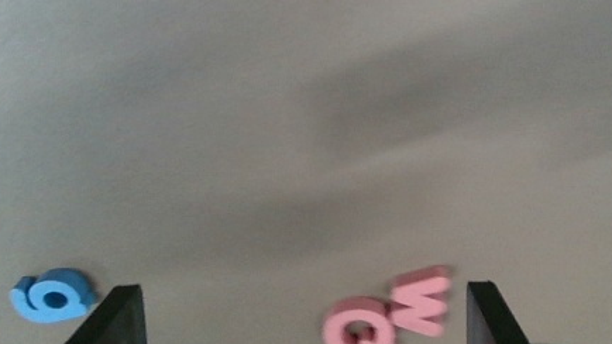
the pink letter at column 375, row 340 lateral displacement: Right by 0.03 m
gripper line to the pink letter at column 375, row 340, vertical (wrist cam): Down by 0.07 m
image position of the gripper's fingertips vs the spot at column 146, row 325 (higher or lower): Higher
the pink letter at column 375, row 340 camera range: 0.26 m
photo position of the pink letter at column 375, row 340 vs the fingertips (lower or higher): Lower
